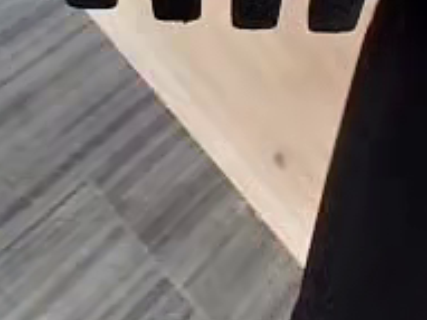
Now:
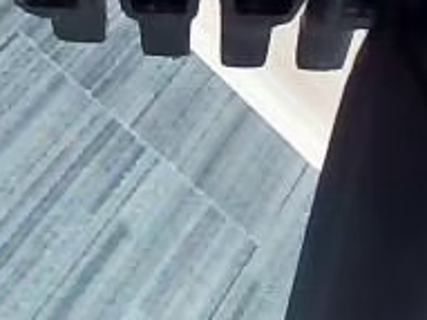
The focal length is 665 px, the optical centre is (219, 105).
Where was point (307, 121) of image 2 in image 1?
hidden
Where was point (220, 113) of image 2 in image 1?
[272, 278]
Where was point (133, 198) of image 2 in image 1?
out of view
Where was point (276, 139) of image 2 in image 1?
hidden
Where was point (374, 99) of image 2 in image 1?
on the gripper
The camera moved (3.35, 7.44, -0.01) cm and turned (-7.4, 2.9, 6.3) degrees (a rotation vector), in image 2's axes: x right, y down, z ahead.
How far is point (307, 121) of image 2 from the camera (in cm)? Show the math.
Match in image 1: hidden, so can't triangulate
Estimated depth ≈ 70.9 cm
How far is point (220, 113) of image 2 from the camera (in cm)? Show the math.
Match in image 1: (272, 278)
Lens distortion: small
Without the rotation = (272, 278) rotated by (7.4, -2.9, -6.3) degrees = (251, 184)
Parallax in y = 184 − 113 = 71 px
Pixels from centre = 184 − 105 = 79 px
Depth = (focal length × move down − pixels from centre × move ahead) ÷ parallax = (665 × 7.44 − 79 × (-0.01)) ÷ 71 = (4947.6 − (-0.79)) ÷ 71 = 4948.39 ÷ 71 = 69.7 cm
